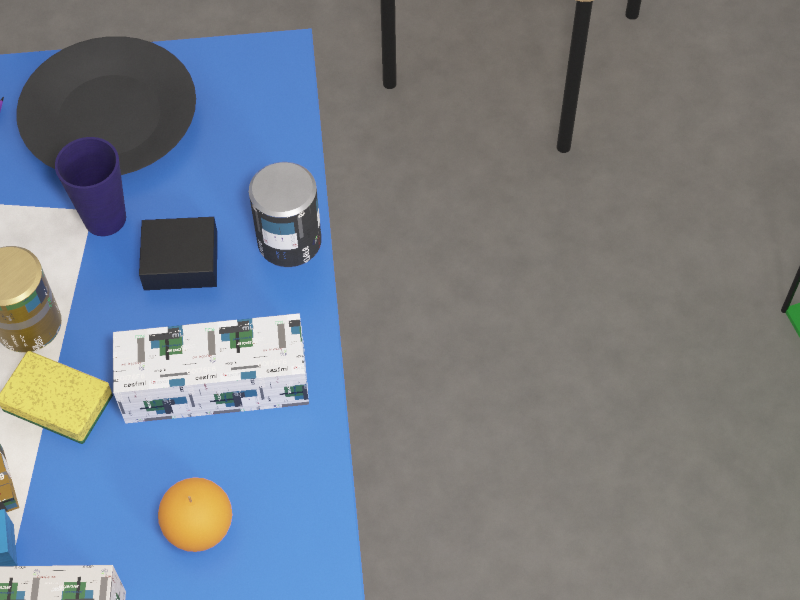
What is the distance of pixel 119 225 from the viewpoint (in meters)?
1.69

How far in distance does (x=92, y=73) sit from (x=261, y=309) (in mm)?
405

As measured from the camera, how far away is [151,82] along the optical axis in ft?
5.91

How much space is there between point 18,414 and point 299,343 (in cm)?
31.3

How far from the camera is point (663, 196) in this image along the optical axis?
2.82 metres

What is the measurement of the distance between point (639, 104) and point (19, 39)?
50.57 inches

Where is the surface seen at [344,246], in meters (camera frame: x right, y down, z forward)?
(-0.105, -0.101, 2.767)

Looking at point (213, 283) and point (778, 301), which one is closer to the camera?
point (213, 283)

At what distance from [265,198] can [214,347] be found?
0.574ft

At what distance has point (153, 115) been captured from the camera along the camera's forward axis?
177.6 centimetres

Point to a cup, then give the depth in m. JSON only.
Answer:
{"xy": [89, 170], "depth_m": 1.664}

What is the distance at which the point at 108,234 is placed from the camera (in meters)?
1.69

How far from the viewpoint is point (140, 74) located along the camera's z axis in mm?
1806

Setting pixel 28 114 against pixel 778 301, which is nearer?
pixel 28 114

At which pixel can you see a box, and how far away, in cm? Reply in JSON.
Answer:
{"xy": [209, 368], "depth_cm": 151.8}

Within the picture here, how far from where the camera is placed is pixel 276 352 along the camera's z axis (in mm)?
1527

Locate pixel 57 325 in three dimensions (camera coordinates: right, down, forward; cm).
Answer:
(-37.8, 2.8, 161.3)

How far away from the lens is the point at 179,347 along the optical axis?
60.27 inches

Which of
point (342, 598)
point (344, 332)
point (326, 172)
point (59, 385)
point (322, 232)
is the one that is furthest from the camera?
point (326, 172)
